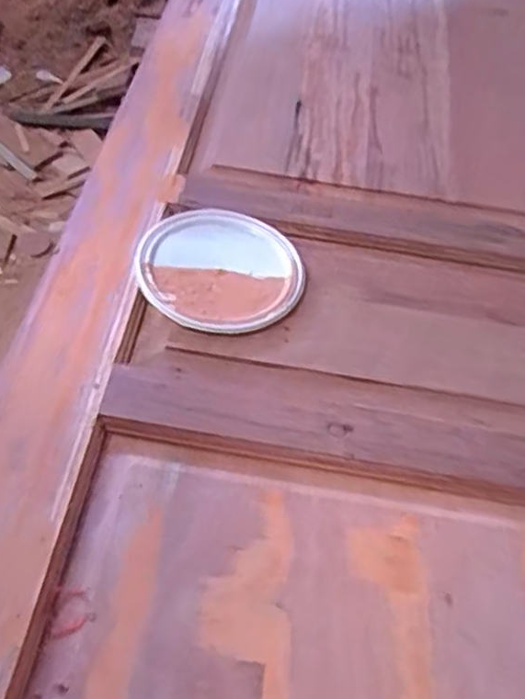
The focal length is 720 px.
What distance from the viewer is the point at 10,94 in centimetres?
252.2

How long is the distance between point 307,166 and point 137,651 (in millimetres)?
629

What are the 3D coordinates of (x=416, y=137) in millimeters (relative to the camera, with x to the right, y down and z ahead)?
(218, -301, 1029)

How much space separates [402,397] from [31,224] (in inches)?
64.51

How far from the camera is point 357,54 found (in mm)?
1186

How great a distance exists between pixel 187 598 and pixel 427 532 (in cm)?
20.9

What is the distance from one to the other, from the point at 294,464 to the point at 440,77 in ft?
2.409

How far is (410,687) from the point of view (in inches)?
20.95

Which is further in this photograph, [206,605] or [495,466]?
[495,466]

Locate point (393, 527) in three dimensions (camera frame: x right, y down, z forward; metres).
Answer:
(0.110, 0.150, 0.612)

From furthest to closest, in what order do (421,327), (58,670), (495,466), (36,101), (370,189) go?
(36,101)
(370,189)
(421,327)
(495,466)
(58,670)

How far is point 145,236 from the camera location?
80.1cm

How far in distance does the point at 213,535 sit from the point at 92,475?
4.66 inches

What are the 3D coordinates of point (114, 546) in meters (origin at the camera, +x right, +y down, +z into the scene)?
(-0.120, 0.159, 0.576)

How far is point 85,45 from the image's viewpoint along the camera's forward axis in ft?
8.430

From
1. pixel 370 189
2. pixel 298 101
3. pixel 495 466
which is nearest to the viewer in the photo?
pixel 495 466

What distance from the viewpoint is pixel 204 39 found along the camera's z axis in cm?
110.7

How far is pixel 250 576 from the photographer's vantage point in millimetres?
569

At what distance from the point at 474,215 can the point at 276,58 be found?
44.0cm

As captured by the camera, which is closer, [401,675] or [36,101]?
[401,675]

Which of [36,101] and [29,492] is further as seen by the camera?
[36,101]

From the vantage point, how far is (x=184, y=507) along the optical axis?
0.600m

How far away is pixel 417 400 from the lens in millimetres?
710
